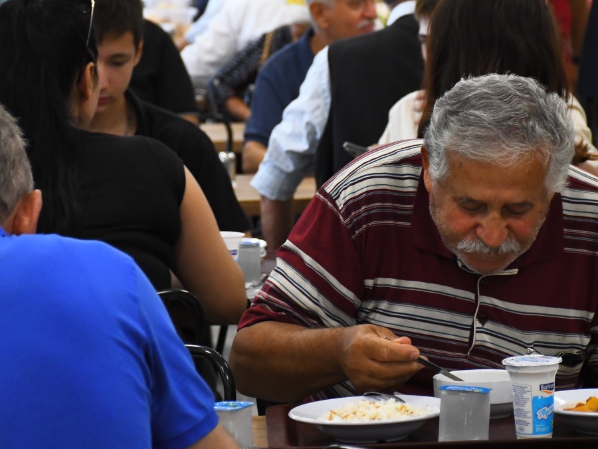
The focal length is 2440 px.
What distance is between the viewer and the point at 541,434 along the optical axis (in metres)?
3.70

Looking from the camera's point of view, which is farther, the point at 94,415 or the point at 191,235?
the point at 191,235

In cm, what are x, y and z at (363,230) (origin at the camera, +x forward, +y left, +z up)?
(426, -11, -1)

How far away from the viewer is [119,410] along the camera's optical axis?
9.48 feet

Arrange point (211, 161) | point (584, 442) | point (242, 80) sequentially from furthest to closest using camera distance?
point (242, 80)
point (211, 161)
point (584, 442)

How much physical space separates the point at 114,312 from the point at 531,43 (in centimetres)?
229

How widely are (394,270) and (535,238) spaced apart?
0.26 m

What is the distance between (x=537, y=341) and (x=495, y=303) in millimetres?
98

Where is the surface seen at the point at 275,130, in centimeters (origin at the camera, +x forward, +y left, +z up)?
(775, 7, 30)

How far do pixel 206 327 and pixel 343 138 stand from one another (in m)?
1.77

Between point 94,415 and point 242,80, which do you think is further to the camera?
point 242,80

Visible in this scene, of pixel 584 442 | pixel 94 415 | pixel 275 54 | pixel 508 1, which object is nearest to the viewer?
pixel 94 415

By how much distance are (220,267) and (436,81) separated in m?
0.66

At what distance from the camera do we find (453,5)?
5046mm

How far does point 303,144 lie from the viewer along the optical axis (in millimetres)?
7612

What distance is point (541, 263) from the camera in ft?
13.9

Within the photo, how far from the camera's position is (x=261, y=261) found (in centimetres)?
625

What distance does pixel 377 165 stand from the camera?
171 inches

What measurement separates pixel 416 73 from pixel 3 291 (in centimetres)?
434

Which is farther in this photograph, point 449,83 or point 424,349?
point 449,83

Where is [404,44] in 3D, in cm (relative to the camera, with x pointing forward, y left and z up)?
(709, -31, 52)

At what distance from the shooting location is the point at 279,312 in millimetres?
4296

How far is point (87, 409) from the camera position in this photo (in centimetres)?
283
